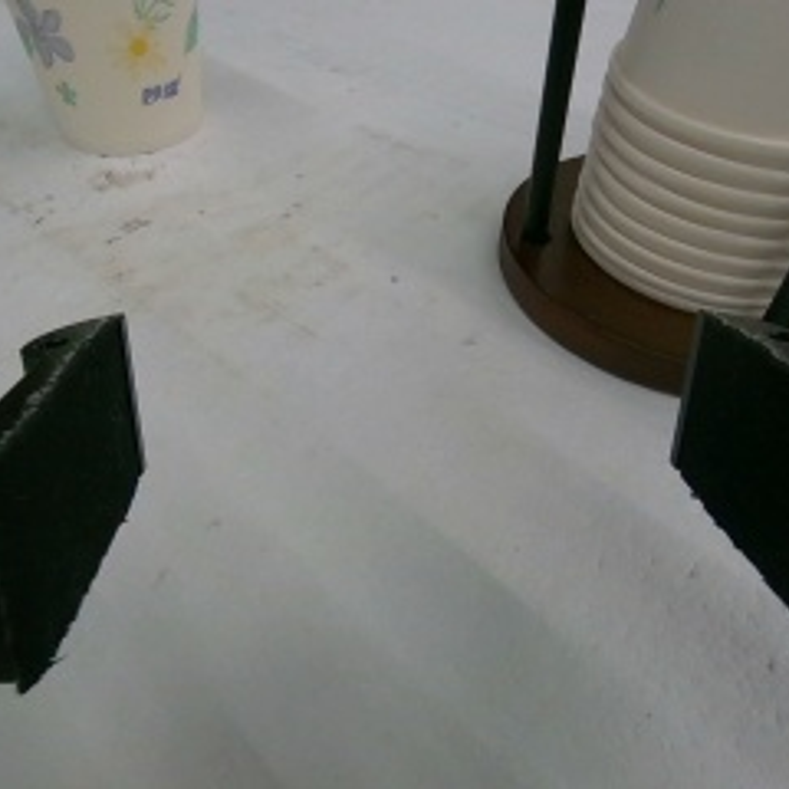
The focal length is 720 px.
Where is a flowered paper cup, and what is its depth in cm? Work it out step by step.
Position in the image: (113, 47)
Opposite edges: (37, 77), (198, 77)
Span in pixels = 198 - 37 = 161 px
Actual span: about 5.3 cm
Depth = focal length * actual span / span in pixels = 720 * 5.3 / 161 = 23.7 cm
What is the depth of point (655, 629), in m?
0.13
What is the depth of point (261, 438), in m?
0.16
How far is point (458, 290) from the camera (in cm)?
19.9
